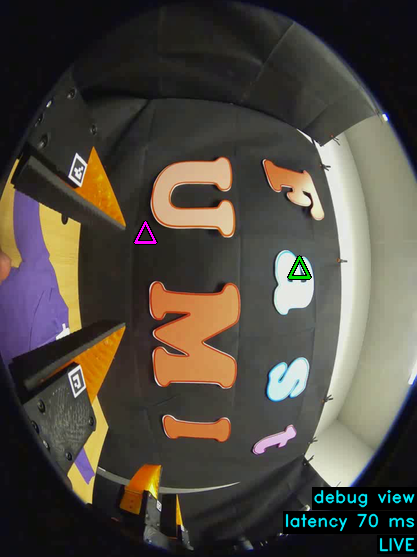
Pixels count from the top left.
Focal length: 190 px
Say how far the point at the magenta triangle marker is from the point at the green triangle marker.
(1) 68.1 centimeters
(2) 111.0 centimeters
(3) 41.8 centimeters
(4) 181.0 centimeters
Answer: (1) 68.1 centimeters
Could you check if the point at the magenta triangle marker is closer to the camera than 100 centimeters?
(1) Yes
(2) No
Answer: (1) Yes
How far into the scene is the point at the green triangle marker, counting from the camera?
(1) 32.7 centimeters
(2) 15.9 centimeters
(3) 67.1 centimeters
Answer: (3) 67.1 centimeters
